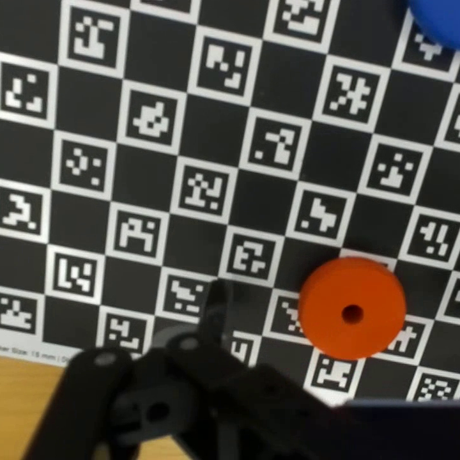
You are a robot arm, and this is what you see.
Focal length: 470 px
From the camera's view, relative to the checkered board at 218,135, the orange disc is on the right.
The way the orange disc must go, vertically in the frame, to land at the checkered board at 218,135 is up.
